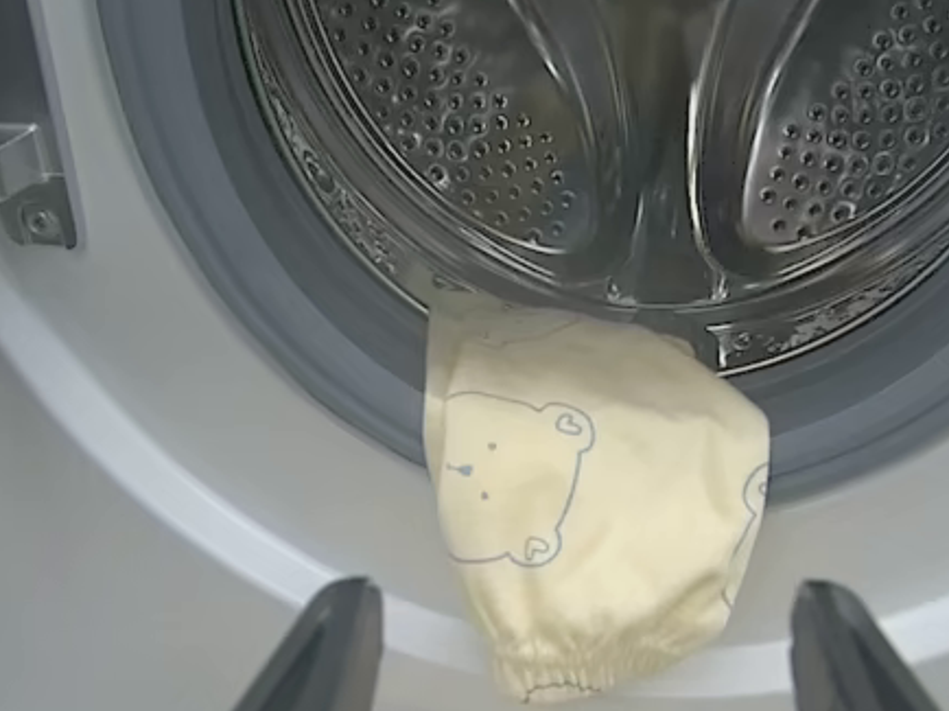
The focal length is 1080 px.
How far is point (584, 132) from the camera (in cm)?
35.9
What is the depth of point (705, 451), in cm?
38.2
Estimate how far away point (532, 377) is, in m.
0.398
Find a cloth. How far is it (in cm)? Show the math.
Position in the image: (598, 443)
Edges: (581, 693), (603, 322)
Span in pixels = √((603 − 581)² + (693 − 322)²) = 372 px
Physical span ≈ 13.7 cm
Depth = focal length × physical span ÷ span in pixels = 1080 × 13.7 ÷ 372 = 39.8 cm
